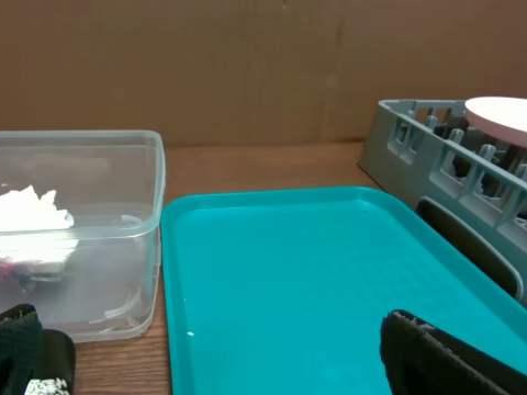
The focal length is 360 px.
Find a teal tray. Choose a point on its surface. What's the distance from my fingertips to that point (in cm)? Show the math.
Where the fingertips would meet: pixel (210, 324), depth: about 9.5 cm
Teal tray: pixel (293, 263), depth: about 36.2 cm
Forward = object depth - fingertip depth = 36.2 - 9.5 = 26.7 cm
Right of the fingertips: about 8.2 cm
Down from the fingertips: about 3.3 cm
Straight-line distance = sqrt(forward^2 + right^2 + down^2) = sqrt(26.7^2 + 8.2^2 + 3.3^2) = 28.1 cm
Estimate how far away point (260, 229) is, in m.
0.41
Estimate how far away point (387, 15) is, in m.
0.56
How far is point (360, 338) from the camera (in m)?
0.29
